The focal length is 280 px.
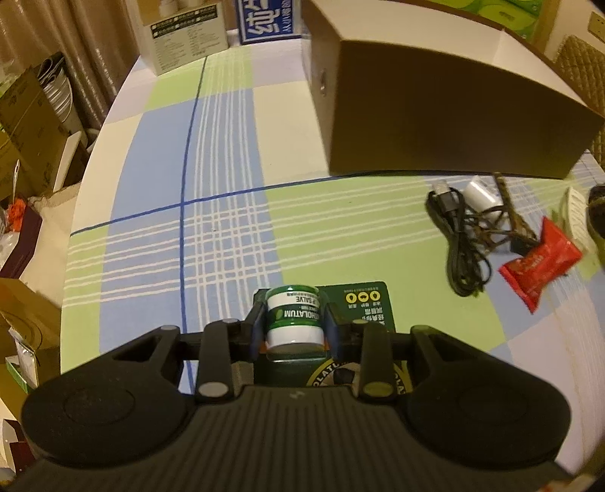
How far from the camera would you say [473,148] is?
208mm

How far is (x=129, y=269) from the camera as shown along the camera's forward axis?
19.3 centimetres

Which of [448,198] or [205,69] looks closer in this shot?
[448,198]

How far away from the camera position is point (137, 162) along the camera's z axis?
252 mm

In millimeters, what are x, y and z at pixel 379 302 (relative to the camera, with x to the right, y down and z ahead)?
(51, 38, 166)

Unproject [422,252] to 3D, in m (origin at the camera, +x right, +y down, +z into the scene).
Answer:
(0.095, 0.009, 0.197)

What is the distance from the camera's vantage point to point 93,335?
0.537 feet

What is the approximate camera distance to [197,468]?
1.39 inches

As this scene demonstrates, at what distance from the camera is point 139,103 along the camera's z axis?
1.024 ft

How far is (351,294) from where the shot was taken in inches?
6.63

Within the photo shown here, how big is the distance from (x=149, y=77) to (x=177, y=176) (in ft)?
0.865

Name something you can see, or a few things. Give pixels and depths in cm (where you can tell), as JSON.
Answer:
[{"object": "dark green card", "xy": [368, 308], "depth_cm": 16.4}, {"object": "red packet", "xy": [539, 265]}, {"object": "small green-and-white jar", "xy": [293, 318], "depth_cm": 13.3}, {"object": "coiled black USB cable", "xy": [459, 242]}, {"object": "checked tablecloth", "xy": [211, 234], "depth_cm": 20.9}]

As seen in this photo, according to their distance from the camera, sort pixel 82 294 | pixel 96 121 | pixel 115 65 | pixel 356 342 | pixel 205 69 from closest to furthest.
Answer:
pixel 356 342, pixel 82 294, pixel 205 69, pixel 115 65, pixel 96 121

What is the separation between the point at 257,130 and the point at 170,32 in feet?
0.826

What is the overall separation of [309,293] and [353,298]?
0.036 meters

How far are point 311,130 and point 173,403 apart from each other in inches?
10.38

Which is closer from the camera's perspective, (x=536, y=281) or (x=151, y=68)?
(x=536, y=281)

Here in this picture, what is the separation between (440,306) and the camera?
0.572 ft
